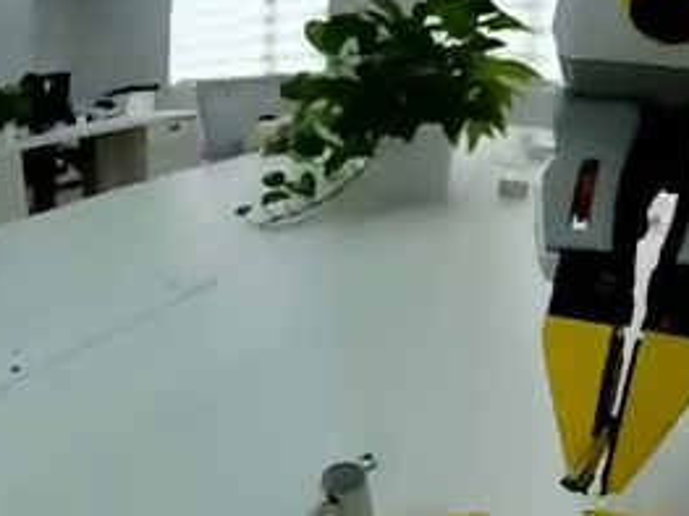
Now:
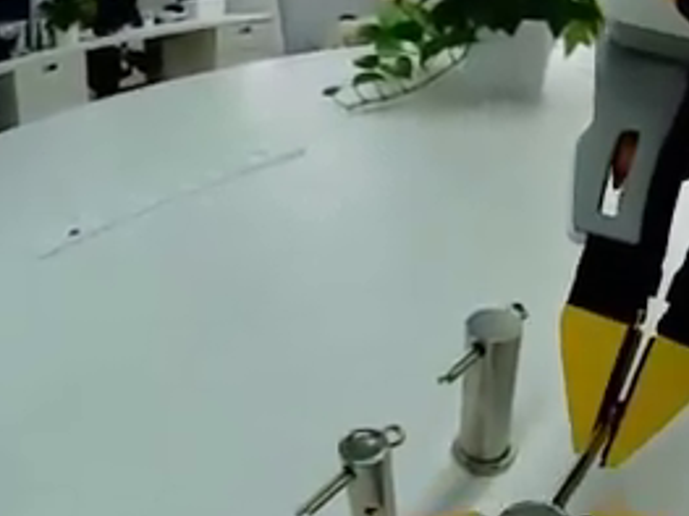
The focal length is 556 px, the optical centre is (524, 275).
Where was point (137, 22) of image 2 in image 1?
[70, 119]
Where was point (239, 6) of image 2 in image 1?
[167, 102]
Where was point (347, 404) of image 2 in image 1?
out of view
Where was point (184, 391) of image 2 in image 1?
out of view
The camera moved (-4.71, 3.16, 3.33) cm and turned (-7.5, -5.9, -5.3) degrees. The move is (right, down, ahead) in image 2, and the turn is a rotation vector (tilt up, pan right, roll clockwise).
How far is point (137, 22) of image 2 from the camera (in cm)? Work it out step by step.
In image 1: (70, 119)
Lens distortion: too large to triangulate
Depth by eye ≈ 251.5 cm
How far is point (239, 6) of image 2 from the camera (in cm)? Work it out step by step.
In image 1: (167, 102)
Lens distortion: too large to triangulate
Depth by eye ≈ 322.8 cm
